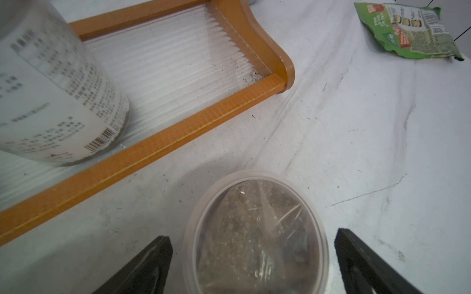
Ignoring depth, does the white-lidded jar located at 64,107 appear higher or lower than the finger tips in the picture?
higher
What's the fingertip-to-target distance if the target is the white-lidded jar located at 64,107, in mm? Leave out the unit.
128
